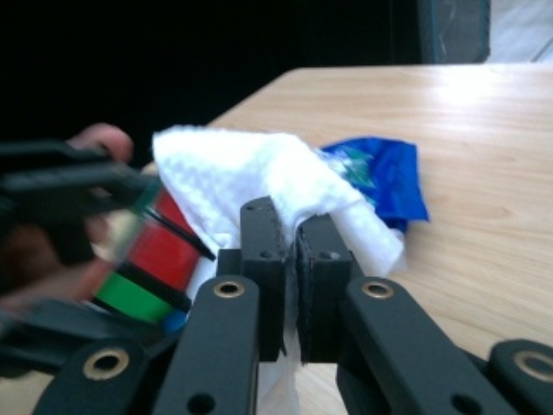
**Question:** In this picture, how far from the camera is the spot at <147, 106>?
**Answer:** 97.3 cm

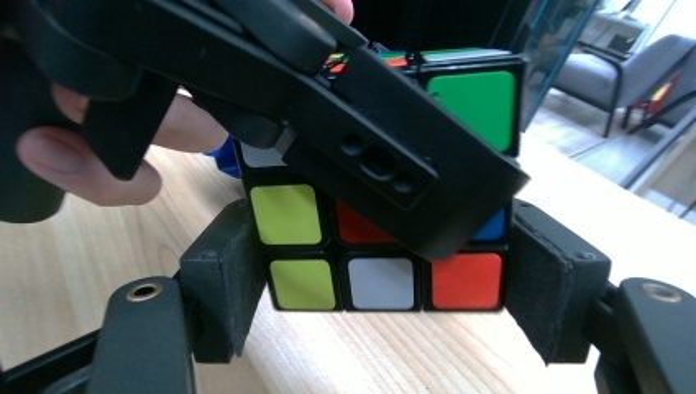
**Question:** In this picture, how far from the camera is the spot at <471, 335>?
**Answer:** 20.4 cm

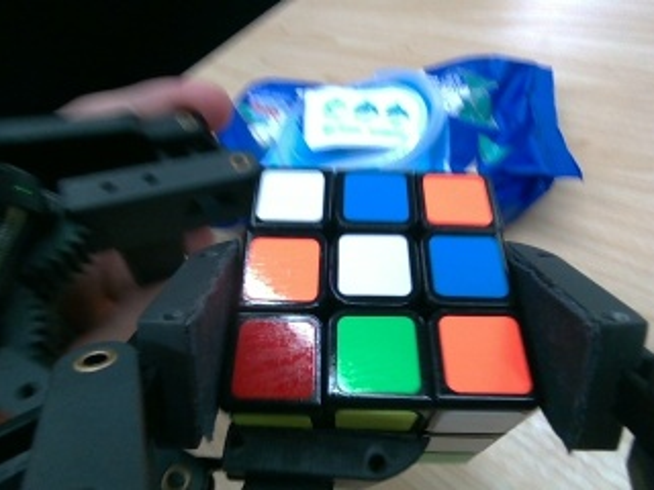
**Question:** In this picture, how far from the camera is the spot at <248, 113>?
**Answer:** 29.4 cm

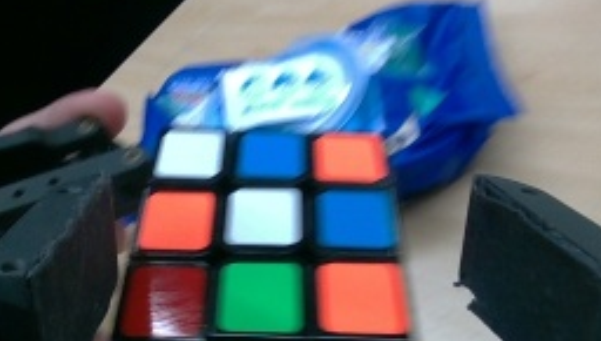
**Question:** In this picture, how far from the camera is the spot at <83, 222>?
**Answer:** 7.6 cm

